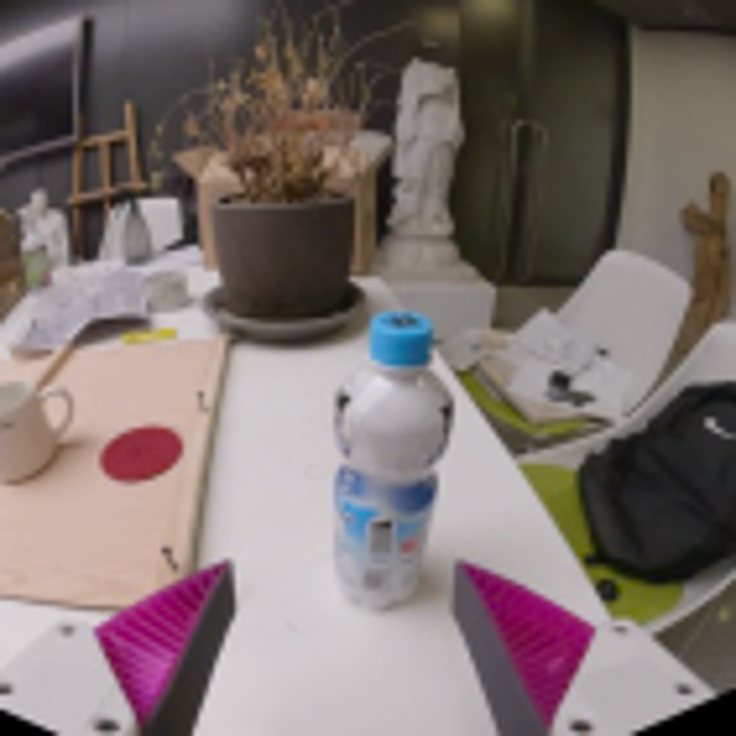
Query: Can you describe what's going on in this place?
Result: It looks like a studio or workspace, with a gripper reaching over a white table that holds everyday objects and a dry-looking plant. A pale statue stands behind the table next to a dark wall, and white chairs with things left on them are off to the right.
Query: Which one is deeper in the image, the white table @ column 284, row 472 or the potted plant @ column 284, row 195?
Result: The potted plant
Query: i need the depth for pixel column 430, row 383
(in cm) Round it.
Result: ~24 cm
Query: What depth does the camera see pixel column 482, row 477 at? (in cm) Round it.
Result: ~42 cm
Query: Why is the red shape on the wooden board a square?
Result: The red shape on the board is actually round, not square.
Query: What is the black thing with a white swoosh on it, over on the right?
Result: A black backpack
